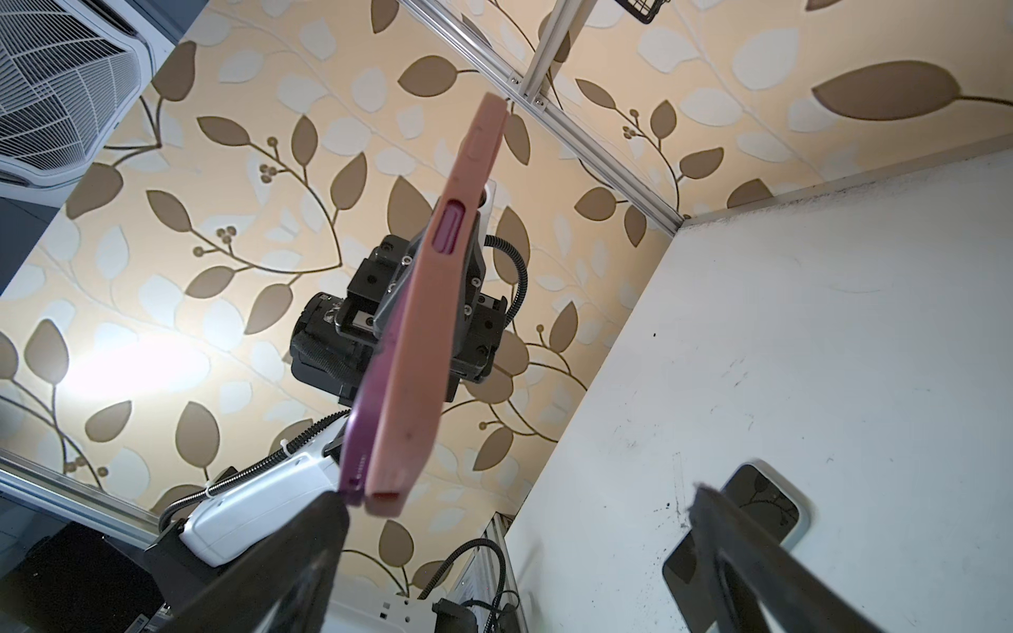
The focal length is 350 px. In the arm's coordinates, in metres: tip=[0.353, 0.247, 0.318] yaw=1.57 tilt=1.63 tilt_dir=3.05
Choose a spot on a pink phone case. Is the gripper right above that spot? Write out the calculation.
Pink phone case: at (423, 348)
Going straight down, the gripper lands: below the picture
Gap right in the picture ≈ 0.025 m
Gap up in the picture ≈ 0.000 m
Picture right, in the arm's axes = (cos(yaw), sin(yaw)) = (cos(1.57), sin(1.57)) = (0.001, 1.000)
Picture up, in the arm's axes = (-sin(yaw), cos(yaw)) = (-1.000, 0.001)
Move = gap right * picture right + gap up * picture up = 0.025 * (0.001, 1.000) + 0.000 * (-1.000, 0.001) = (0.000, 0.025) m
Target = tip + move = (0.353, 0.247) + (0.000, 0.025) = (0.353, 0.272) m
Distance to move = sqrt(0.000^2 + 0.025^2) = 0.025 m
Lined up (within 0.02 m)? 0.025 >= 0.02, so no
